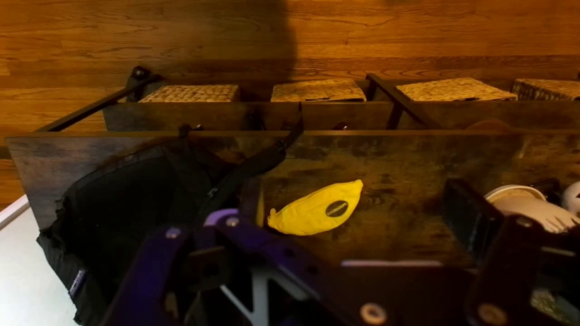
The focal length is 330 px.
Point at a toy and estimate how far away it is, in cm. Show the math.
Position in the image: (303, 213)
Endpoints: (275, 229), (360, 194)
Size in pixels = √((360 - 275)² + (229 - 194)²) = 92 px
Physical size ≈ 19.5 cm
Depth = focal length × physical size / size in pixels = 330 × 19.5 / 92 = 69.9 cm
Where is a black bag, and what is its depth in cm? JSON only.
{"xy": [132, 195], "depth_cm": 63.6}
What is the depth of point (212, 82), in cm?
139.4
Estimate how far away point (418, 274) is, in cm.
9.3
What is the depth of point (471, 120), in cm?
102.9
